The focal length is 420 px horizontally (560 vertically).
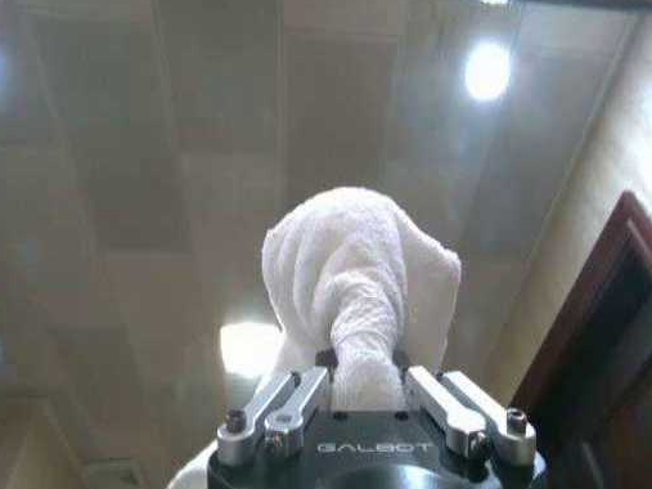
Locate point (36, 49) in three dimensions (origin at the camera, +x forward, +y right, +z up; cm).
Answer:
(96.7, -66.4, 33.7)

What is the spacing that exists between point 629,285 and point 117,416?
6.207ft

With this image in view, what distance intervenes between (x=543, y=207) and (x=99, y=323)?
1.522 metres

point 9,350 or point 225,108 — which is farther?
point 9,350

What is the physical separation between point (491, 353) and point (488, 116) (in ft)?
2.835

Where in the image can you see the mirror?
(181, 169)

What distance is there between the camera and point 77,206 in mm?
1211

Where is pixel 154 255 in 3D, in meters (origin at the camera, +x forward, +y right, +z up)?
(1.326, -0.533, -0.023)

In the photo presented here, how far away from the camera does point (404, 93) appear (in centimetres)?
106.6

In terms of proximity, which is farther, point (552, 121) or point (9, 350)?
point (9, 350)

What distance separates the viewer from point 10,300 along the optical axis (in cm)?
140.5

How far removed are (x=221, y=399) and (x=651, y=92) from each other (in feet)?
5.414

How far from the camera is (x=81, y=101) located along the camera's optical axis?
40.97 inches

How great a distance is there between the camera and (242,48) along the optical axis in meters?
0.984

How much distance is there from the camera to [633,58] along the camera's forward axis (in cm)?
101.8

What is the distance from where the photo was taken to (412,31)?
3.222 feet

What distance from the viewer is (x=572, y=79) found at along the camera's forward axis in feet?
3.508
